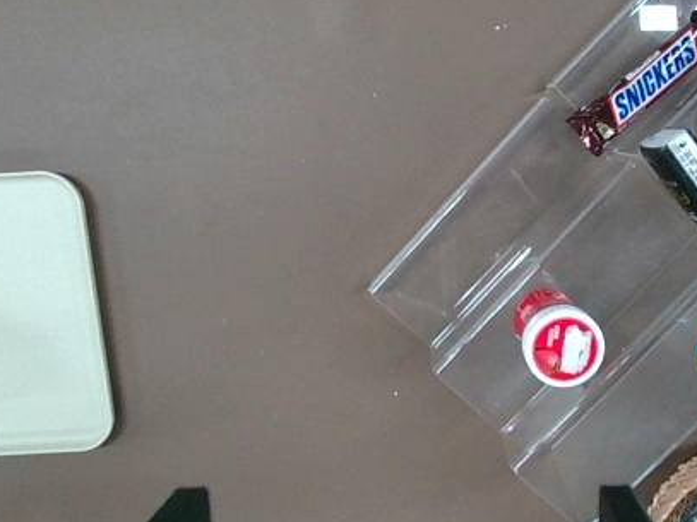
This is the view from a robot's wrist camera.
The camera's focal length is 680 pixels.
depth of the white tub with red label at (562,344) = 39.9 cm
